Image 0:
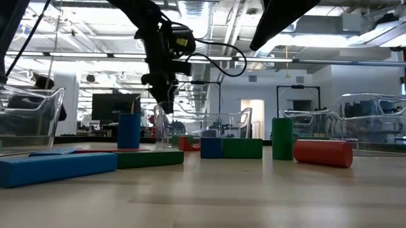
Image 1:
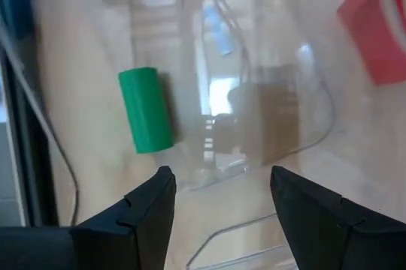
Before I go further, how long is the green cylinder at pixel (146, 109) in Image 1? I make the green cylinder at pixel (146, 109) in Image 1 about 2.4in.
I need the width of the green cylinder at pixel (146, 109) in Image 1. roughly 1.2in
